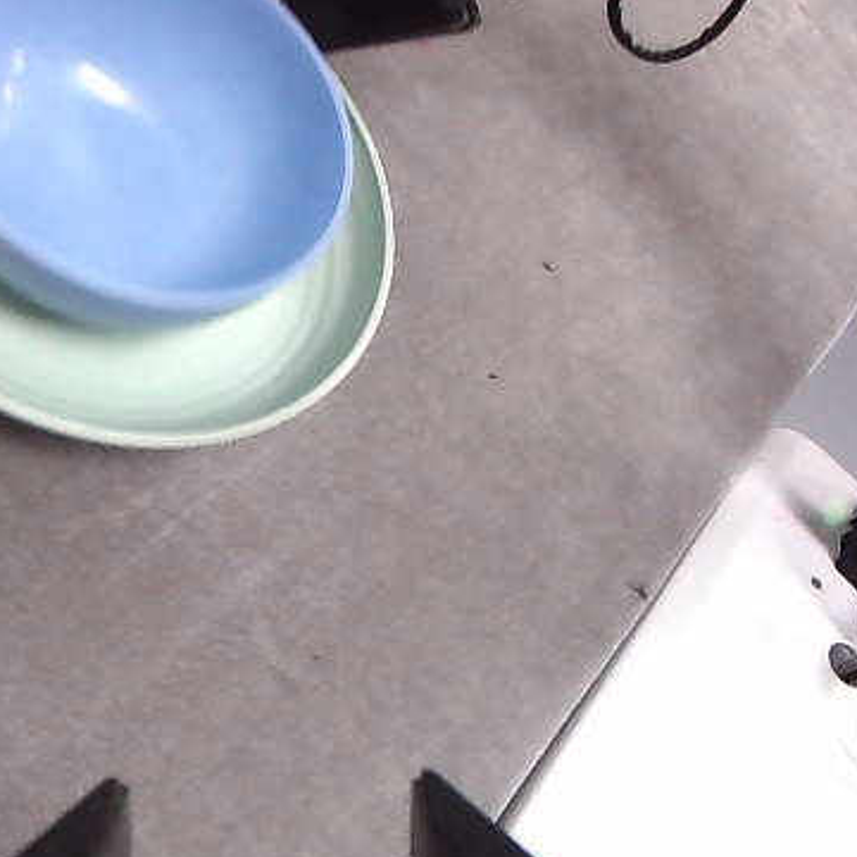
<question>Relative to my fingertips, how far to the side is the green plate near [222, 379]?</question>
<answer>left by 2.0 cm</answer>
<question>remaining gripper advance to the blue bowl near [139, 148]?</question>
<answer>roughly 32.6 cm</answer>
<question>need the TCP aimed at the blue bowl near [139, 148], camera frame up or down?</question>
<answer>up</answer>
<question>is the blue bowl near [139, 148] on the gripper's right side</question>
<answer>no</answer>
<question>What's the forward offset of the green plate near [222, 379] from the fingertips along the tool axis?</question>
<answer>roughly 27.7 cm</answer>
